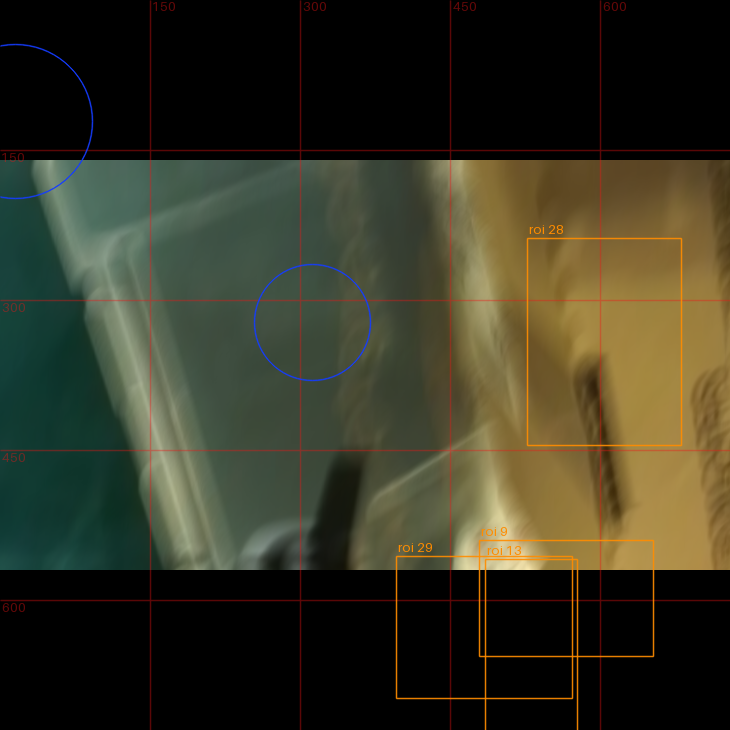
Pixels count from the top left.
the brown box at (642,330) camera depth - 20 cm
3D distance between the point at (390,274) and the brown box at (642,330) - 26 cm
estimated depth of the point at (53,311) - 32 cm
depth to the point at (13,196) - 32 cm
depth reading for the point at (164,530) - 31 cm
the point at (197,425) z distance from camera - 31 cm
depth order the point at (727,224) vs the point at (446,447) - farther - the point at (446,447)
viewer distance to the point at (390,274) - 44 cm
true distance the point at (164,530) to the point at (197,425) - 4 cm
